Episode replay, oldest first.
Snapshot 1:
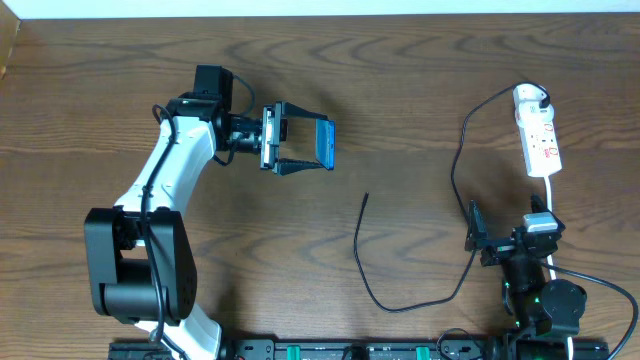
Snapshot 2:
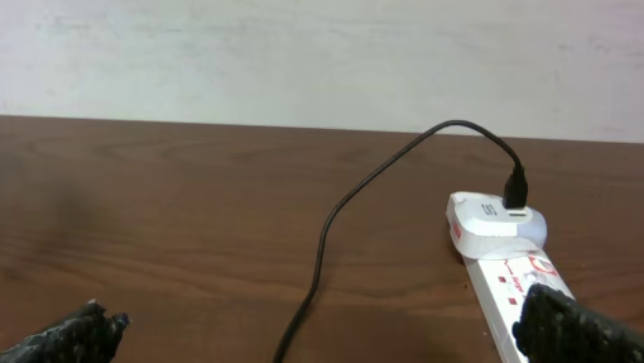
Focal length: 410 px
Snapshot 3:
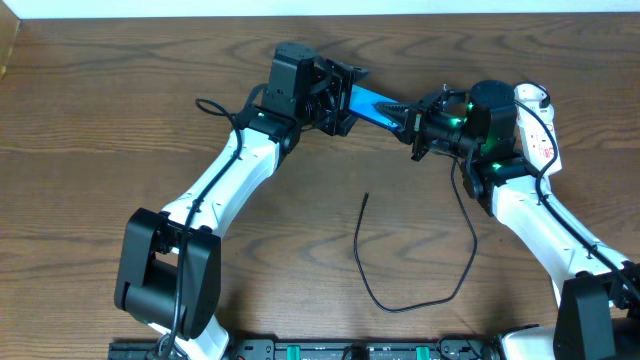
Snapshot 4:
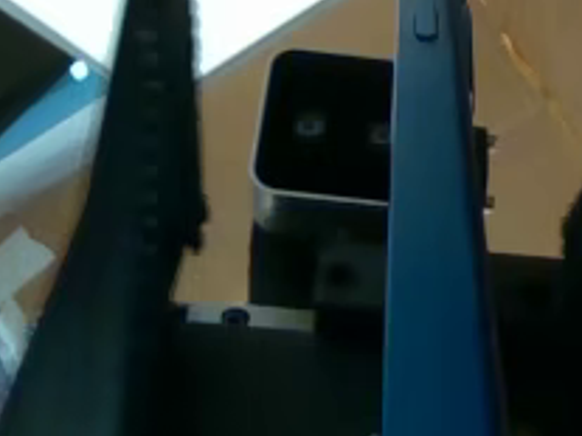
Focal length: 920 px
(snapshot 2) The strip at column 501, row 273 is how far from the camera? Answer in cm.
About 32.2 centimeters.

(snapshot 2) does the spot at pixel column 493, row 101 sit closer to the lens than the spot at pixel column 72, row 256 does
No.

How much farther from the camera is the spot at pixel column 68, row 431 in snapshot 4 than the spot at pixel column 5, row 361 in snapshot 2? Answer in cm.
6.4 centimeters.

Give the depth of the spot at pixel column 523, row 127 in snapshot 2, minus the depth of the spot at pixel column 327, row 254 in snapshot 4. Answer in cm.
40.5 centimeters.

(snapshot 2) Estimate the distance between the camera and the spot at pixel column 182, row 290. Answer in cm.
About 33.2 centimeters.

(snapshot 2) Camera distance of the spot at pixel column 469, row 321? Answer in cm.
About 31.5 centimeters.

